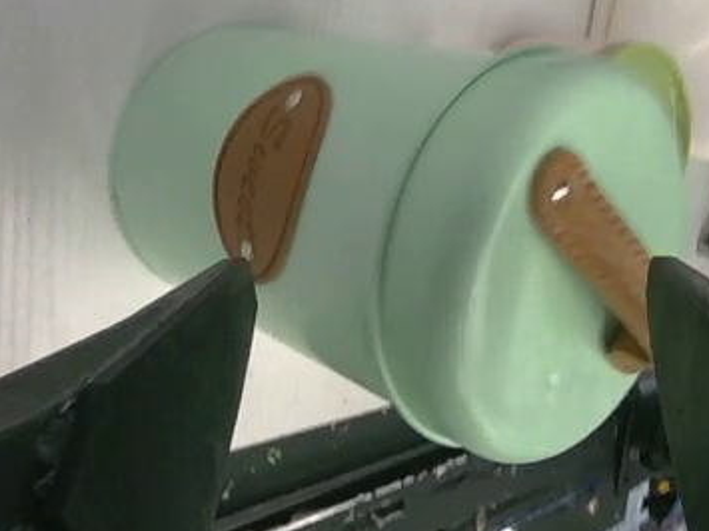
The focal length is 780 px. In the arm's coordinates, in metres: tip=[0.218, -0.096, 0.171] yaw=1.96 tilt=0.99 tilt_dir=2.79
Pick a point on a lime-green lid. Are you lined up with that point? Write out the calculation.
Lime-green lid: at (488, 324)
Going straight down, the gripper lands at: (168, 180)
Offset right in the image ~ 0.019 m
Offset up in the image ~ -0.020 m
Image right, in the arm's axes = (cos(yaw), sin(yaw)) = (cos(1.96), sin(1.96)) = (-0.379, 0.925)
Image up, in the arm's axes = (-sin(yaw), cos(yaw)) = (-0.925, -0.379)
Move = offset right * image right + offset up * image up = 0.019 * (-0.379, 0.925) + (-0.020) * (-0.925, -0.379) = (0.011, 0.025) m
Goal = tip + move = (0.218, -0.096) + (0.011, 0.025) = (0.229, -0.071) m
Distance to move = sqrt(0.011**2 + 0.025**2) = 0.027 m
Lined up (within 0.02 m)? 0.027 >= 0.02, so no
